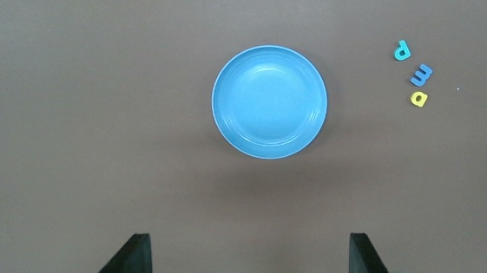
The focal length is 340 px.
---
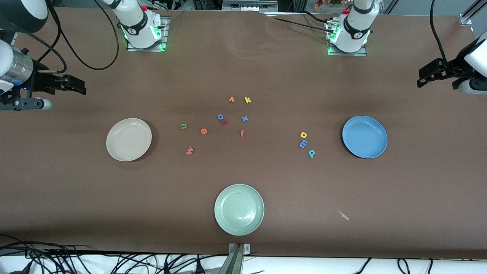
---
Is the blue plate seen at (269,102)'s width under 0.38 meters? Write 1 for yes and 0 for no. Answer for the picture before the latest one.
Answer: 1
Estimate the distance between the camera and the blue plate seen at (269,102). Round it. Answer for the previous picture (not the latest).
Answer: About 0.60 meters
